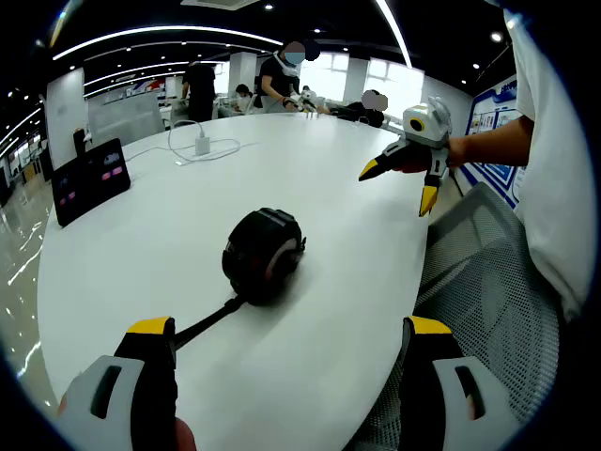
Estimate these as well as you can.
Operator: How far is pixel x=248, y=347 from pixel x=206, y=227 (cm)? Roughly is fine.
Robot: ~19 cm.
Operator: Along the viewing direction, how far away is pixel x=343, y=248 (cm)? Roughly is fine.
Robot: ~28 cm.
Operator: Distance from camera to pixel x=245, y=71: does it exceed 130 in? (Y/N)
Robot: Y.
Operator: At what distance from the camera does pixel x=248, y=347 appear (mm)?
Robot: ~161 mm.
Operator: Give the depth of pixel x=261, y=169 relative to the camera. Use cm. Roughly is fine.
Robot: ~47 cm.
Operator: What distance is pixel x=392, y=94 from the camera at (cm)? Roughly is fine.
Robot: ~397 cm.
